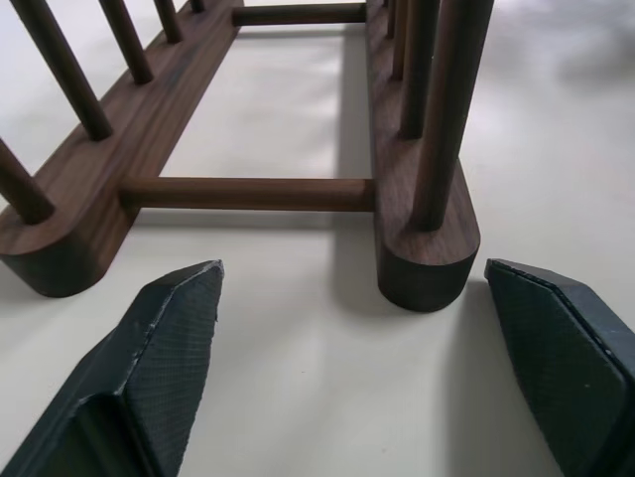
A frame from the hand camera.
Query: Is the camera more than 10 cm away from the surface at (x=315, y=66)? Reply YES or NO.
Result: YES
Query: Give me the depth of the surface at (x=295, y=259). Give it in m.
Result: Close to 0.117 m.
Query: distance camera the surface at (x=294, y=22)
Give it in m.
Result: 0.230 m or so.
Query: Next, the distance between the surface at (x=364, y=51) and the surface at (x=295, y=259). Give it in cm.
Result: Roughly 14.7 cm in a straight line.
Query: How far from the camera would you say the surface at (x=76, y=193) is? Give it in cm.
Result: Depth: 10.9 cm.
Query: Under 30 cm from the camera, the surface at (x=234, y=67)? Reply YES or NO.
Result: YES
